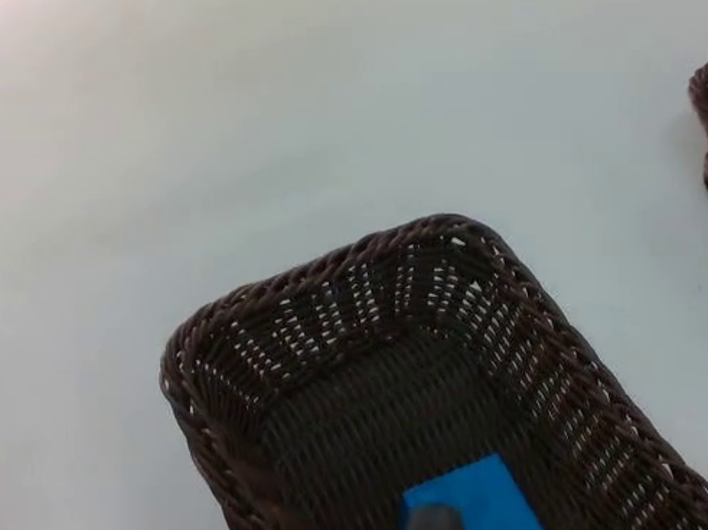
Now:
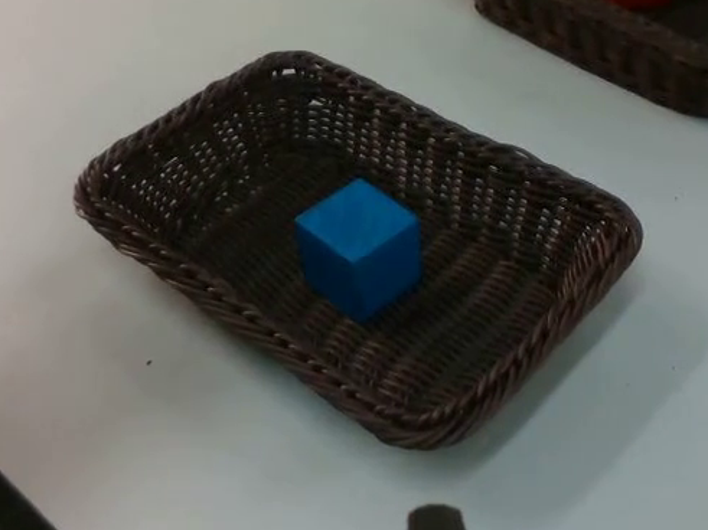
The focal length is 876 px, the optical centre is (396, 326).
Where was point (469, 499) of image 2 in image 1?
out of view
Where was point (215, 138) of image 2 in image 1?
[348, 301]
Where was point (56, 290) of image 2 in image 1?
[119, 426]
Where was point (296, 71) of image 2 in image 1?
[467, 246]
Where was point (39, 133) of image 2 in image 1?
[164, 190]
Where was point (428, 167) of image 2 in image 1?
[583, 435]
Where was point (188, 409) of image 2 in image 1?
out of view
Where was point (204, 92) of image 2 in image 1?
[354, 247]
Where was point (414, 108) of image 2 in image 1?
[594, 365]
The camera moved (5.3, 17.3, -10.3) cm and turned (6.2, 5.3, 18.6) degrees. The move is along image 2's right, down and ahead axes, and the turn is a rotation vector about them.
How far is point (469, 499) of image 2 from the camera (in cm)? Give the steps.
Match in image 1: out of view, so can't triangulate
Estimated depth ~ 43.1 cm
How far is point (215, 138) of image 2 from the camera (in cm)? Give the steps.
Match in image 1: (348, 301)
Lens distortion: small
With the camera's turn undone = (348, 301) rotated by (-6.2, -5.3, -18.6) degrees = (277, 425)
Disparity in y = 425 - 138 = 287 px
Pixels from centre = 425 - 326 = 99 px
Depth = (focal length * move down - pixels from centre * move ahead) / disparity = (876 * 17.3 - 99 * (-10.3)) / 287 = (15154.8 - (-1019.7)) / 287 = 16174.5 / 287 = 56.4 cm
